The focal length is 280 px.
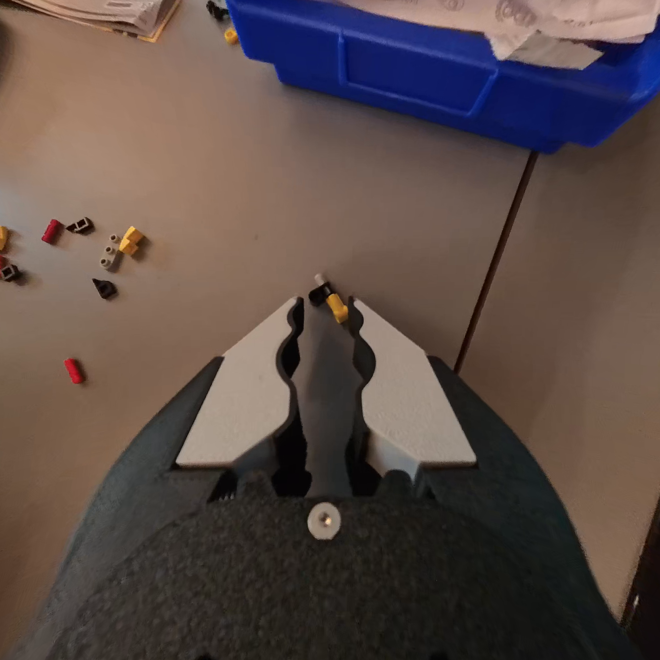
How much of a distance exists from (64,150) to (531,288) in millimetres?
315

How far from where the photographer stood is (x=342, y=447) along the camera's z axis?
0.146 metres

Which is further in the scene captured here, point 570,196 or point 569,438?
point 570,196

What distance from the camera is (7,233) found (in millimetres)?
179

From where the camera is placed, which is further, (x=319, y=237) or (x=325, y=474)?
(x=319, y=237)

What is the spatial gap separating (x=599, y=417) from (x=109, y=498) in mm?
203

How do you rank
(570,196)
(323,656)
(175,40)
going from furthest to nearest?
(175,40) > (570,196) > (323,656)

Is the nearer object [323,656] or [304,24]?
[323,656]

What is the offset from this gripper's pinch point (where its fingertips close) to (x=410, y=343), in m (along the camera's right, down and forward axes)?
(0.030, 0.020, -0.052)

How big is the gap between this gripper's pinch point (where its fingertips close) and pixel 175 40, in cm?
23.6

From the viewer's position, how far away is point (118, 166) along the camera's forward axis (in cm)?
18.6

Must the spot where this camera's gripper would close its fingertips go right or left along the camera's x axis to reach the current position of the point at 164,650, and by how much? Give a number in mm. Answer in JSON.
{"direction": "left", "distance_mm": 21}

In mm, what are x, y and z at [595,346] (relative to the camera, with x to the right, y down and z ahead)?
(143, 9, 149)

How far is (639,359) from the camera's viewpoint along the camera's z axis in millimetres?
147

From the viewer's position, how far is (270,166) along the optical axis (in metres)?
0.181

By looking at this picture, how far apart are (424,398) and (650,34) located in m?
0.195

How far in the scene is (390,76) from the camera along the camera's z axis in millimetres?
146

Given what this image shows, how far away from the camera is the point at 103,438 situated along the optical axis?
152mm

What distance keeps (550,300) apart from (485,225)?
0.056 metres

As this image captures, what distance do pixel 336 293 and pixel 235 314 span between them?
0.198 feet

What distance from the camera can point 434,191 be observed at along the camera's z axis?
0.172 meters

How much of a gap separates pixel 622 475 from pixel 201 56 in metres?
0.366

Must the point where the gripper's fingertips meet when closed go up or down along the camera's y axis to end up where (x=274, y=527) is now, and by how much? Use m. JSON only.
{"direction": "down", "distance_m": 0.050}

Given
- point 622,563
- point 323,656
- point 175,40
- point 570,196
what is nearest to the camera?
point 323,656

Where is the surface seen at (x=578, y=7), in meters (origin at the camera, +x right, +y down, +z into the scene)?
(0.112, -0.146, 0.125)

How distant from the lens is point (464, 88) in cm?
13.9

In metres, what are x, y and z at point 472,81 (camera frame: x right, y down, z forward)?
(0.069, -0.120, 0.134)
